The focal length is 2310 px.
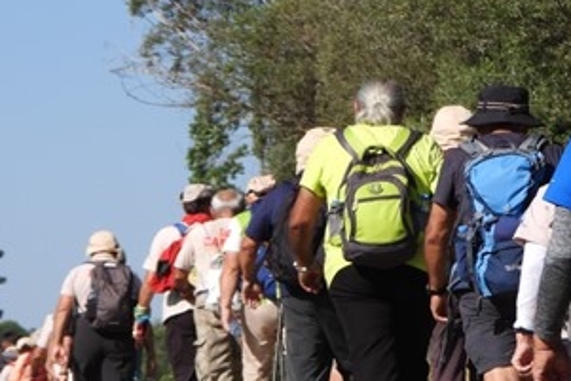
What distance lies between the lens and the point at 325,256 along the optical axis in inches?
459

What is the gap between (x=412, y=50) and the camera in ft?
110

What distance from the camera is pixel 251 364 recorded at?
1622 cm

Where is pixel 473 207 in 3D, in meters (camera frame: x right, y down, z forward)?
(0.81, 0.07, 9.94)

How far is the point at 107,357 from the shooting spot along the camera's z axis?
720 inches

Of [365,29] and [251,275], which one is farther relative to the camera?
[365,29]

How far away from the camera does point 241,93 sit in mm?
53904

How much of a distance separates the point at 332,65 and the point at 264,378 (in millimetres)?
24131

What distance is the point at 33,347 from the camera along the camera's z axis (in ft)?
82.0

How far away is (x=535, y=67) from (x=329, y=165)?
13.6 metres

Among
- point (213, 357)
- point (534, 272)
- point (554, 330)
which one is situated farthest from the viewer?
point (213, 357)

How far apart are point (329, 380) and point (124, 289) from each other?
442 centimetres

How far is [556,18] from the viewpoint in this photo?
2408cm

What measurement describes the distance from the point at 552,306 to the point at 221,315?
31.4 ft

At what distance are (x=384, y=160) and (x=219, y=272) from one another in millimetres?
5505

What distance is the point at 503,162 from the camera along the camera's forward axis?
978 centimetres

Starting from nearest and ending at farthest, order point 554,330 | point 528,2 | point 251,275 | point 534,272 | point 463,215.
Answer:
point 554,330 → point 534,272 → point 463,215 → point 251,275 → point 528,2

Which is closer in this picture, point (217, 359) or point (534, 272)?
point (534, 272)

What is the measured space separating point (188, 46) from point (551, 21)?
1391 inches

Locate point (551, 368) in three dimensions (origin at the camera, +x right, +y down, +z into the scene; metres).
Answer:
(0.79, 0.53, 6.86)

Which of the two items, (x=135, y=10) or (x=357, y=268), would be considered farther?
(x=135, y=10)

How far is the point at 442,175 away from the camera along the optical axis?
10477 millimetres

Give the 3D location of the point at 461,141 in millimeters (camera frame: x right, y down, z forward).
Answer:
(861, -241, 11270)
